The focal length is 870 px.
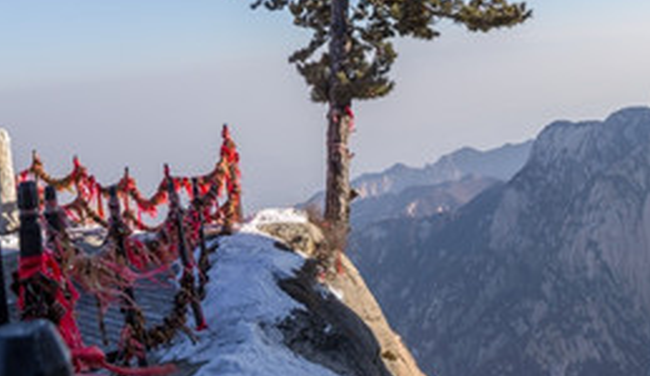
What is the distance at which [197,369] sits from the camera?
1066 cm

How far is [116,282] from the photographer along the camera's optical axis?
12.0 metres

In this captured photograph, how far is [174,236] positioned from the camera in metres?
16.4

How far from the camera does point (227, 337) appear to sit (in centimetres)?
1191

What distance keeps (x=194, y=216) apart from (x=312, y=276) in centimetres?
276

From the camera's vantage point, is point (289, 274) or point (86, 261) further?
point (289, 274)

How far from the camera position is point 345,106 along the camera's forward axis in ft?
72.0

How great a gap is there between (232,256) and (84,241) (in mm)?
5595

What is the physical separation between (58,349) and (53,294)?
12.5 ft

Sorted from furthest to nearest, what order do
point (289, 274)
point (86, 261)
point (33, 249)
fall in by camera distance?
point (289, 274) → point (86, 261) → point (33, 249)

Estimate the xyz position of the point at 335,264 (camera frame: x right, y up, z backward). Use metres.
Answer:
(0.33, -1.79, -21.59)

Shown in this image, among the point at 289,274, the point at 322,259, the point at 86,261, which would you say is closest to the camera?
the point at 86,261

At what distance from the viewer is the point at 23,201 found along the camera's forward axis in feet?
18.4

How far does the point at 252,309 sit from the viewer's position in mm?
13193

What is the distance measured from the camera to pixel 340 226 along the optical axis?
74.6 ft

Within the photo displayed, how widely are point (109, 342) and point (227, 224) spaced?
737 cm

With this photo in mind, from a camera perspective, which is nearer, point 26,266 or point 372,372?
point 26,266

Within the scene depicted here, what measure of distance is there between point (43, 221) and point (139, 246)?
25.8ft

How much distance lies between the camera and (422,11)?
21.0 metres

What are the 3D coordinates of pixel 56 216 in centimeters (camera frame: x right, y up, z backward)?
(-244, -23, -879)

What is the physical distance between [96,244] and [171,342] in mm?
9585

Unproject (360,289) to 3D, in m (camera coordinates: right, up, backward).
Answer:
(1.02, -2.63, -23.61)

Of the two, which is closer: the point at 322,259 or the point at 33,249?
the point at 33,249
